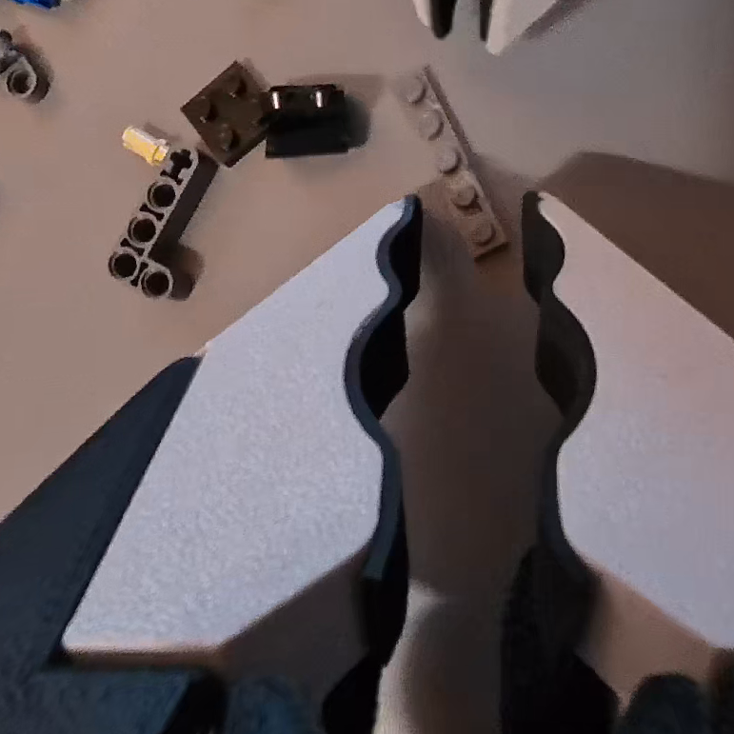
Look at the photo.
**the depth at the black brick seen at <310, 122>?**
about 147 mm

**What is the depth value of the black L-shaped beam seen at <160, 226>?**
about 159 mm

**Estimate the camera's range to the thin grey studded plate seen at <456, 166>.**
about 149 mm

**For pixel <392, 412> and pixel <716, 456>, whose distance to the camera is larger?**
pixel <392, 412>

